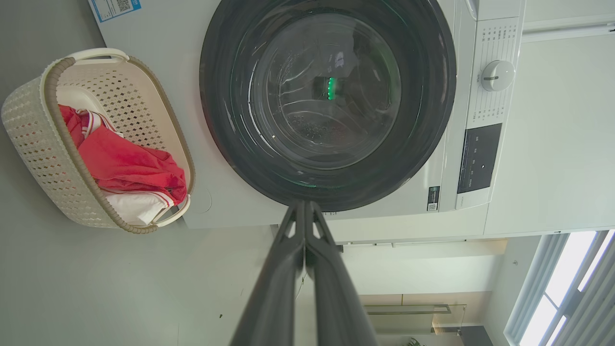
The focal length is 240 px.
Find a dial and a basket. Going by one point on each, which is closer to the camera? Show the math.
Dial: pixel (498, 72), depth ≈ 36.5 cm
Basket: pixel (109, 87), depth ≈ 42.4 cm
Comparison: 36.5 < 42.4
Answer: dial
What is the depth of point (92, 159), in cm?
35.0
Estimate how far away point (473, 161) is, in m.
0.439
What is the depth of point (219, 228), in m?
0.840
